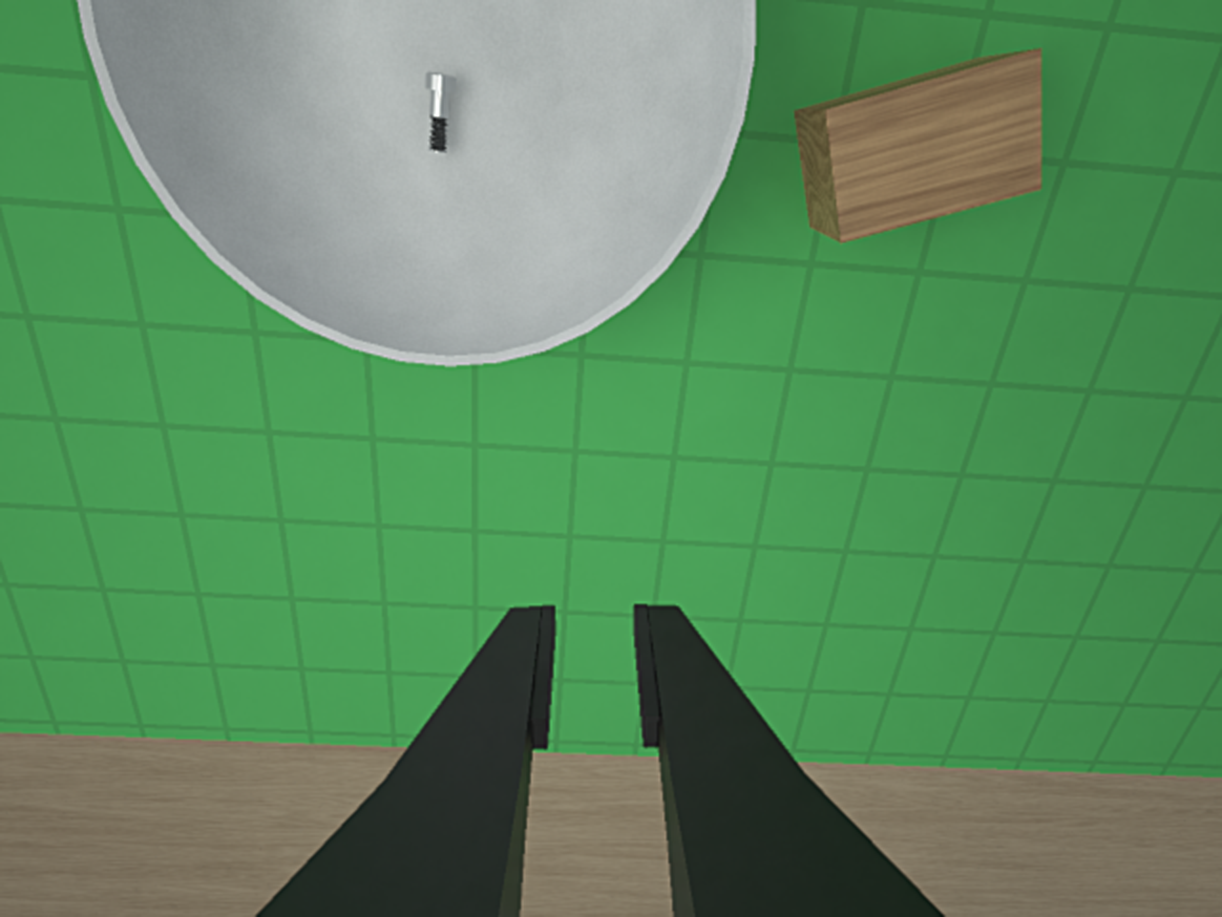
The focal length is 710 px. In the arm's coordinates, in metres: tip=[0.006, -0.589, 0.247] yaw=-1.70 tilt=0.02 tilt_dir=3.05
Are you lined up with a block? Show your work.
Block: at (923, 146)
Where the gripper would land: (592, 349)
Error right in the image ≈ 0.095 m
Error up in the image ≈ 0.071 m
Image right, in the arm's axes = (cos(yaw), sin(yaw)) = (cos(-1.70), sin(-1.70)) = (-0.129, -0.992)
Image up, in the arm's axes = (-sin(yaw), cos(yaw)) = (0.992, -0.129)
Move = error right * image right + error up * image up = 0.095 * (-0.129, -0.992) + 0.071 * (0.992, -0.129) = (0.058, -0.103) m
Goal = tip + move = (0.006, -0.589) + (0.058, -0.103) = (0.064, -0.692) m
Length of the move = sqrt(0.058^2 + (-0.103)^2) = 0.118 m
Lined up (within 0.02 m)? 0.118 >= 0.02, so no
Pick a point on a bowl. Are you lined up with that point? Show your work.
Bowl: at (400, 222)
Where the gripper would land: (592, 349)
Error right in the image ≈ -0.062 m
Error up in the image ≈ 0.046 m
Image right, in the arm's axes = (cos(yaw), sin(yaw)) = (cos(-1.70), sin(-1.70)) = (-0.129, -0.992)
Image up, in the arm's axes = (-sin(yaw), cos(yaw)) = (0.992, -0.129)
Move = error right * image right + error up * image up = -0.062 * (-0.129, -0.992) + 0.046 * (0.992, -0.129) = (0.054, 0.056) m
Goal = tip + move = (0.006, -0.589) + (0.054, 0.056) = (0.060, -0.533) m
Length of the move = sqrt(0.054^2 + 0.056^2) = 0.078 m
Lined up (within 0.02 m)? 0.078 >= 0.02, so no
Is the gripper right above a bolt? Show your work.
Bolt: at (440, 107)
Where the gripper would land: (592, 349)
Error right in the image ≈ -0.046 m
Error up in the image ≈ 0.080 m
Image right, in the arm's axes = (cos(yaw), sin(yaw)) = (cos(-1.70), sin(-1.70)) = (-0.129, -0.992)
Image up, in the arm's axes = (-sin(yaw), cos(yaw)) = (0.992, -0.129)
Move = error right * image right + error up * image up = -0.046 * (-0.129, -0.992) + 0.080 * (0.992, -0.129) = (0.085, 0.035) m
Goal = tip + move = (0.006, -0.589) + (0.085, 0.035) = (0.091, -0.554) m
Length of the move = sqrt(0.085^2 + 0.035^2) = 0.092 m
Lined up (within 0.02 m)? 0.092 >= 0.02, so no
